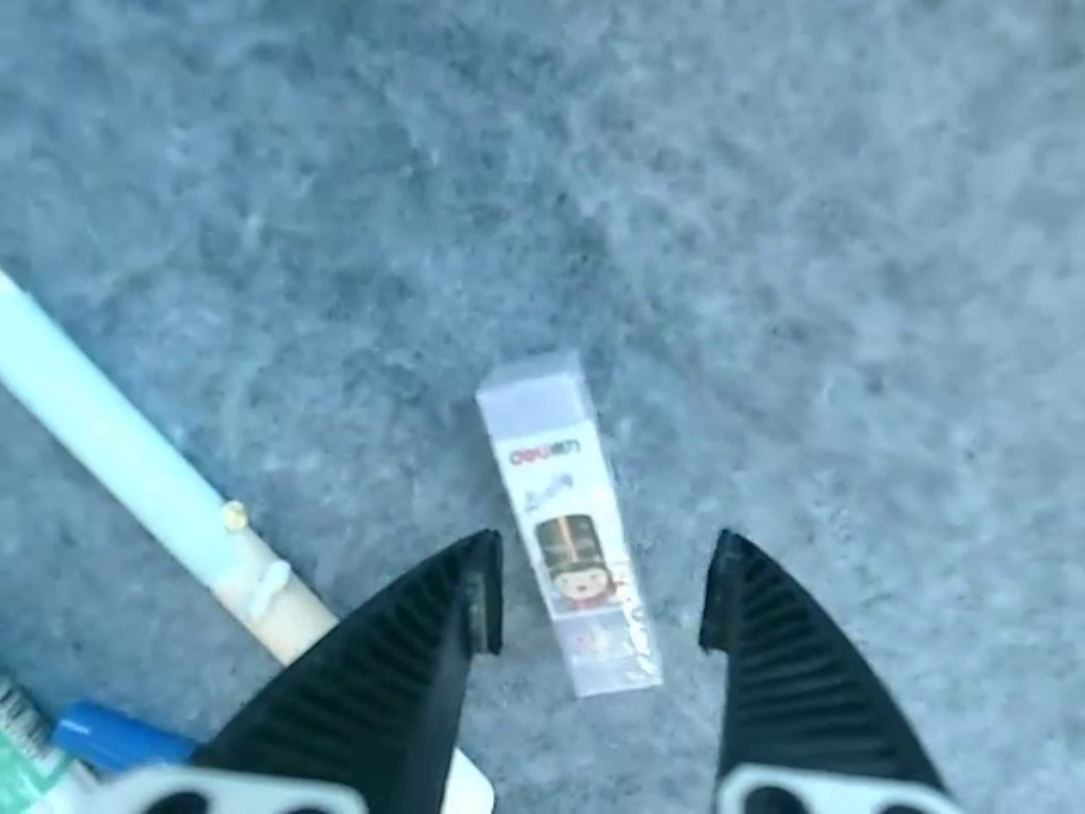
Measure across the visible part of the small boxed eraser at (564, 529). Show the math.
Actual size ≈ 1.6 cm
Edges: (524, 542), (620, 513)
Size in pixels = √((620 - 524)² + (542 - 513)²) = 100 px
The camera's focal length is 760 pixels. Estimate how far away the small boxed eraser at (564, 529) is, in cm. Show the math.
Distance from the camera = focal length × actual size / size in pixels = 760 × 1.6 / 100 = 12.2 cm
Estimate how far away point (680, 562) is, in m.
0.139
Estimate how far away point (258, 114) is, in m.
0.116
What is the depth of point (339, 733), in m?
0.083
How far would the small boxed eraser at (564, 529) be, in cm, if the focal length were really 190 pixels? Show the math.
Distance from the camera = focal length × actual size / size in pixels = 190 × 1.6 / 100 = 3.0 cm
